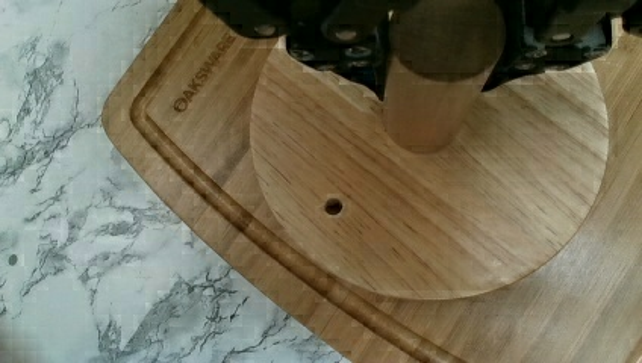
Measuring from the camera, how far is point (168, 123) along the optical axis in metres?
0.245

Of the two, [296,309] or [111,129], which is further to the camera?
[111,129]

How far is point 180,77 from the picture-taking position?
9.80 inches

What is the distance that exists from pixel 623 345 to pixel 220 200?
0.608 feet

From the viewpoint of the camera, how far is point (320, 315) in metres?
0.210

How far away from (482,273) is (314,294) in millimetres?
76

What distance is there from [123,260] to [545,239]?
8.29 inches

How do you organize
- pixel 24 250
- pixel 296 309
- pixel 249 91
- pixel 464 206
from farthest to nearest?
pixel 24 250 > pixel 249 91 > pixel 296 309 > pixel 464 206

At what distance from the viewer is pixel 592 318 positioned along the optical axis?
0.190m

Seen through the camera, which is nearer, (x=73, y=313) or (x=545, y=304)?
(x=545, y=304)

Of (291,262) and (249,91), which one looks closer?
(291,262)

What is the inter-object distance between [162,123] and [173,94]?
0.016 m

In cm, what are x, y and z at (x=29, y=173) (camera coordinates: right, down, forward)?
(-17.9, -0.2, 28.1)

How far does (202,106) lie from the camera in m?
0.243

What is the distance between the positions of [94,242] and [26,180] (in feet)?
0.207

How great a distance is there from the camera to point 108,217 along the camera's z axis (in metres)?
0.264

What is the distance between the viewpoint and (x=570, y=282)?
0.194m

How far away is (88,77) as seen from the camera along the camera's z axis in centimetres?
28.7

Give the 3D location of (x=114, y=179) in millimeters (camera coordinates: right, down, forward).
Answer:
(-122, 1, 268)

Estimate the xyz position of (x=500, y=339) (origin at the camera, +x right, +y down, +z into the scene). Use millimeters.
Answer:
(71, 68, 195)

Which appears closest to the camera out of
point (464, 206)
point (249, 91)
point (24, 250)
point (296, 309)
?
point (464, 206)

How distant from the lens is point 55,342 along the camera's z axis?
255mm

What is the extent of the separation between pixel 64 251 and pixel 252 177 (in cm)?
12.5
